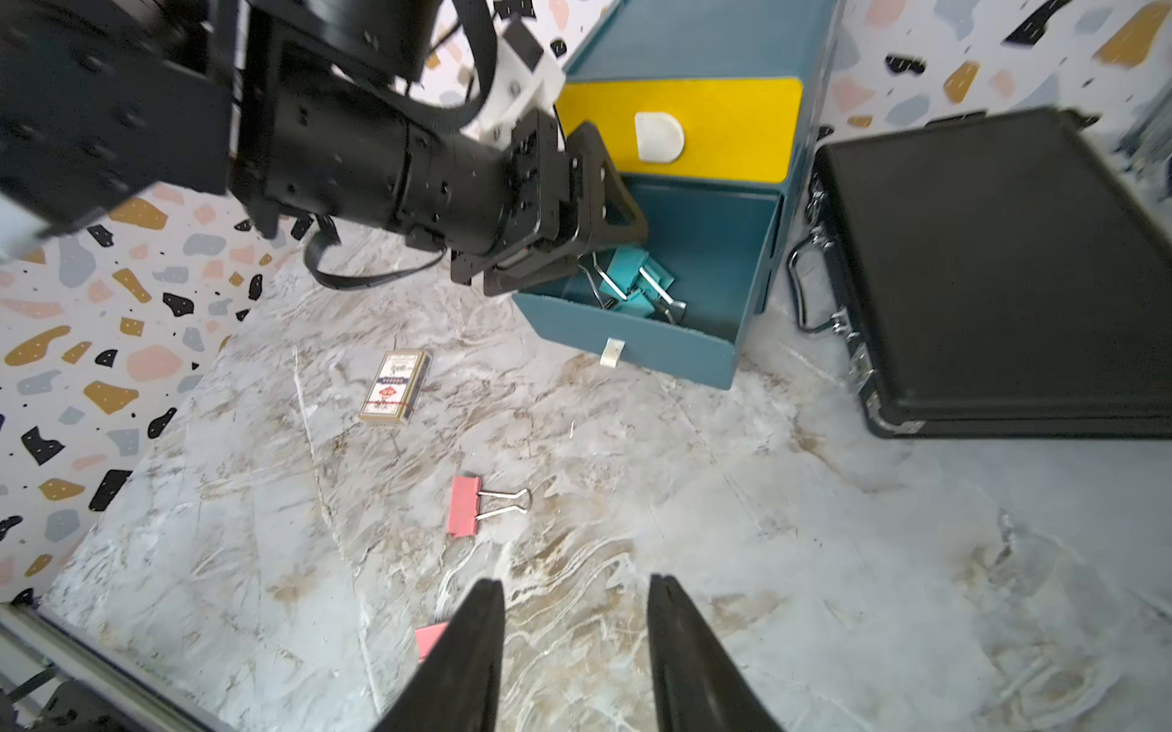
Q: The length of the small printed card box is what? I need it in centimeters.
A: 9.1 cm
Q: What is the direct line distance between the small printed card box seen at (395, 385) and the flat black case seen at (1003, 265)? I need it in centimeters.
A: 58.1 cm
Q: Which lies at the greater depth: the flat black case or the small printed card box?
A: The small printed card box
